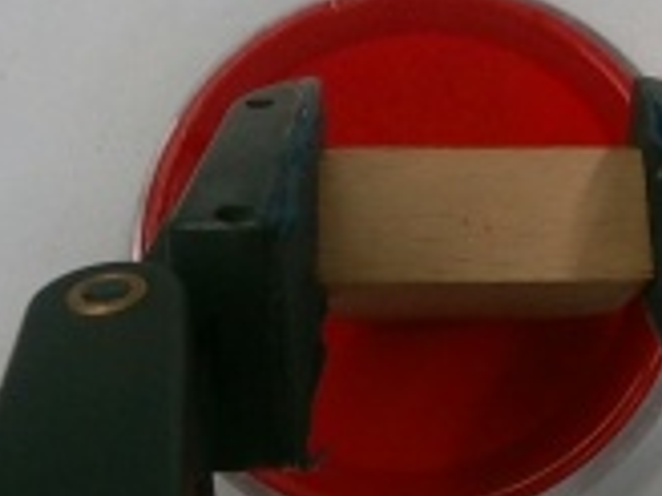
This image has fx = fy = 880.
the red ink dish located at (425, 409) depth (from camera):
12 centimetres
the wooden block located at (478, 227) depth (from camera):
9 centimetres
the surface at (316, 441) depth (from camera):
12 centimetres
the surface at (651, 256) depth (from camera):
9 centimetres
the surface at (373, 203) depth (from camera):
9 centimetres
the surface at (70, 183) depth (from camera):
15 centimetres
